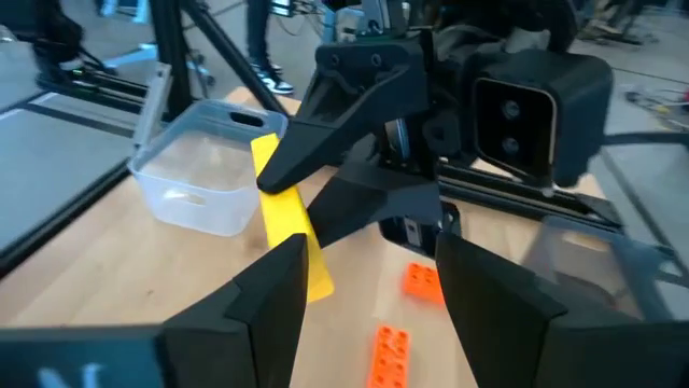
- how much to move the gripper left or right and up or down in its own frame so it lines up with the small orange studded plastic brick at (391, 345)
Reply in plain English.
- In the end effector's frame, pointing the fingers straight at the small orange studded plastic brick at (391, 345) calls for a shift of 3.6 cm to the right and 20.5 cm down.
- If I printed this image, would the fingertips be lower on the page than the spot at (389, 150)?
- Yes.
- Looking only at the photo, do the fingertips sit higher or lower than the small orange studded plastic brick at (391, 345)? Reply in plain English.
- The fingertips are higher in the photo.
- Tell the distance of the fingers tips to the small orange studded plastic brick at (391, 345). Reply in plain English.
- The small orange studded plastic brick at (391, 345) is 26.9 cm away.
